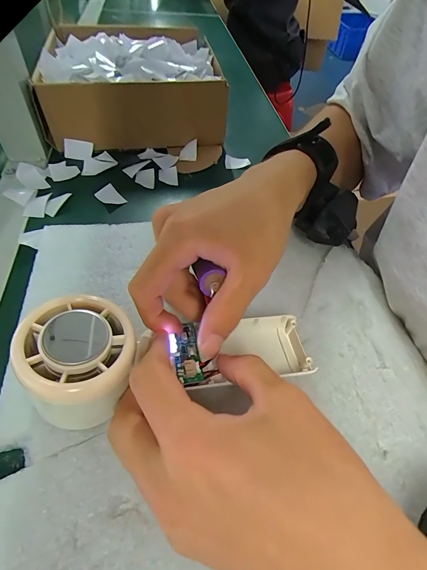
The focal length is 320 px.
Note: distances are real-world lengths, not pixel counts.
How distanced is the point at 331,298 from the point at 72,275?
19.8 centimetres

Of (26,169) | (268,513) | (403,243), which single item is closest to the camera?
(268,513)

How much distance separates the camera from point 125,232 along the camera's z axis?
0.275 metres

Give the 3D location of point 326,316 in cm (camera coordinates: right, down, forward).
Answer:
(8.2, 2.3, 23.2)

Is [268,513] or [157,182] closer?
[268,513]

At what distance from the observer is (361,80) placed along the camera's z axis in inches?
10.47

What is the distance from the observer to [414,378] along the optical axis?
7.87 inches

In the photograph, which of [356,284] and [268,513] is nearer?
[268,513]

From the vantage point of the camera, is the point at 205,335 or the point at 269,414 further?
the point at 205,335

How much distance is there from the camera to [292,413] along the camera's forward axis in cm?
13.4

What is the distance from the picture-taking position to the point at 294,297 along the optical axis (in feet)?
0.808

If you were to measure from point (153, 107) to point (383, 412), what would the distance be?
1.244 feet

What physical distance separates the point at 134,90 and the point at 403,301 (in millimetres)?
321

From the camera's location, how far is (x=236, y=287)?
178mm

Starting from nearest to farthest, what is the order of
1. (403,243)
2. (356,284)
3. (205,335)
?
(205,335) < (403,243) < (356,284)

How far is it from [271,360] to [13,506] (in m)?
0.159

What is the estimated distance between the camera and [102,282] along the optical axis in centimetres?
24.4

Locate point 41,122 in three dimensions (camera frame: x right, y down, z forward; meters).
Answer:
(-0.180, -0.170, 0.334)

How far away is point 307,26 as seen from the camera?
1215 mm

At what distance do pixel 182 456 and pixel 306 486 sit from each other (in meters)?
0.045

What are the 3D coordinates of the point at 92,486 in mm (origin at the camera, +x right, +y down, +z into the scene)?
(-61, 102, 162)

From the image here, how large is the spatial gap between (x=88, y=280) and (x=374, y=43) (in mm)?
292

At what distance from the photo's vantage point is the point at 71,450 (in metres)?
0.171
